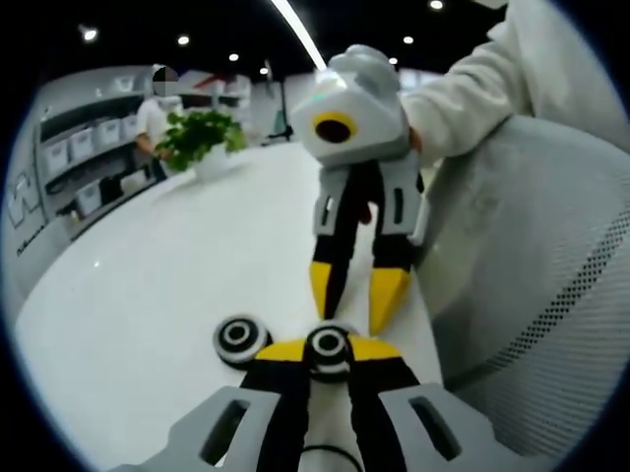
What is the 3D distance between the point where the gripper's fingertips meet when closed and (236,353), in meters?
0.06

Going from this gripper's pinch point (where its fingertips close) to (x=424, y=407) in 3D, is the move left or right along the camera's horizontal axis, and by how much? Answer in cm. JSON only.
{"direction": "right", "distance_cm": 2.9}

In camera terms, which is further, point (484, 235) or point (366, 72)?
point (484, 235)

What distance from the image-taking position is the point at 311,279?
0.16m

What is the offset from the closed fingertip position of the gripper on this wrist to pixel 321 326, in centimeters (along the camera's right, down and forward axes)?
(-0.5, 0.1, 2.0)

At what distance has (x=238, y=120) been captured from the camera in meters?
3.48

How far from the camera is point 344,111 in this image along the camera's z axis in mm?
108

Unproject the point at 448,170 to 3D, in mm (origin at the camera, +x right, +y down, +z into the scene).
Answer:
(156, -88, 216)

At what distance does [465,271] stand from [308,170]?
554mm

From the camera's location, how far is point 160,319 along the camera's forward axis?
15.7 cm

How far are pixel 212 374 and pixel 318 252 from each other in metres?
0.13

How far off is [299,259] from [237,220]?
0.17 m

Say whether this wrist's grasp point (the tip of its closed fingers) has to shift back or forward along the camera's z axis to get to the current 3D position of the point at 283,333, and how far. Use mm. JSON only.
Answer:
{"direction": "forward", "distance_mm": 36}

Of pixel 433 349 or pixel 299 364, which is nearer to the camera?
pixel 299 364

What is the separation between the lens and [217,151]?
66.5 centimetres

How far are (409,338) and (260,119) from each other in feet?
17.71

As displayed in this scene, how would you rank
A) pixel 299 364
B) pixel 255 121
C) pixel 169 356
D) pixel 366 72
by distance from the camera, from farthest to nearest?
pixel 255 121, pixel 169 356, pixel 366 72, pixel 299 364

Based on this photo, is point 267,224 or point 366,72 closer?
point 366,72

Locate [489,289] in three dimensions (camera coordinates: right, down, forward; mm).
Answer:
(133, 39, 124)

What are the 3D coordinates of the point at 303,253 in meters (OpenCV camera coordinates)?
(-0.023, 0.014, 0.247)

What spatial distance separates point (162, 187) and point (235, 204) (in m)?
0.73

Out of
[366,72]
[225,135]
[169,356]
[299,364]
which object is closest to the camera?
[299,364]

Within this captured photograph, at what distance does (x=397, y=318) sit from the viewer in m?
0.16

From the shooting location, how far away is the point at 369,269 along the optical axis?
213 millimetres

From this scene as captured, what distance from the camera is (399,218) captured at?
0.433 ft

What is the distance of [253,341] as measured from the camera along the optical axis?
0.12m

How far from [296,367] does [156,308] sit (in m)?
0.20
